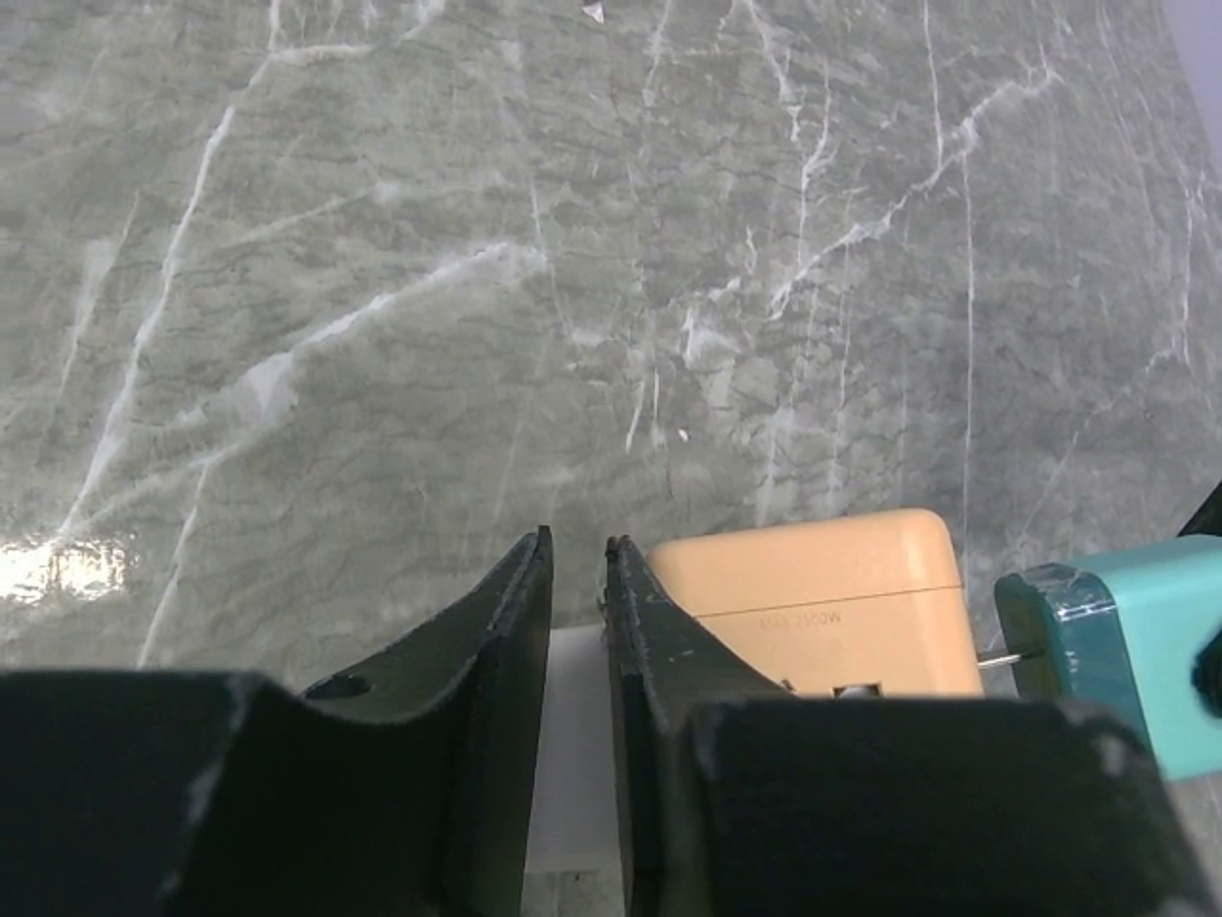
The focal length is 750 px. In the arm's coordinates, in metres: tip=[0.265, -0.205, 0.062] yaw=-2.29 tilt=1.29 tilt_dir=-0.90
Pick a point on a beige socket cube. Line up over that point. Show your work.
Beige socket cube: at (842, 606)
Where the gripper would land: (478, 591)
Error right in the picture ≈ 0.029 m
Error up in the picture ≈ -0.013 m
Picture right, in the arm's axes = (cos(yaw), sin(yaw)) = (cos(-2.29), sin(-2.29)) = (-0.659, -0.752)
Picture up, in the arm's axes = (-sin(yaw), cos(yaw)) = (0.752, -0.659)
Move = error right × picture right + error up × picture up = 0.029 × (-0.659, -0.752) + (-0.013) × (0.752, -0.659) = (-0.029, -0.013) m
Goal = tip + move = (0.265, -0.205) + (-0.029, -0.013) = (0.236, -0.218) m
Length of the move = √((-0.029)² + (-0.013)²) = 0.032 m
Lined up before moving (within 0.02 m)? 0.032 ≥ 0.02, so no
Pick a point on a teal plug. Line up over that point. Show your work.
Teal plug: at (1114, 629)
Where the gripper would land: (478, 591)
Error right in the picture ≈ 0.080 m
Error up in the picture ≈ -0.015 m
Picture right, in the arm's axes = (cos(yaw), sin(yaw)) = (cos(-2.29), sin(-2.29)) = (-0.659, -0.752)
Picture up, in the arm's axes = (-sin(yaw), cos(yaw)) = (0.752, -0.659)
Move = error right × picture right + error up × picture up = 0.080 × (-0.659, -0.752) + (-0.015) × (0.752, -0.659) = (-0.064, -0.050) m
Goal = tip + move = (0.265, -0.205) + (-0.064, -0.050) = (0.201, -0.255) m
Length of the move = √((-0.064)² + (-0.050)²) = 0.081 m
Lined up before moving (within 0.02 m)? 0.081 ≥ 0.02, so no
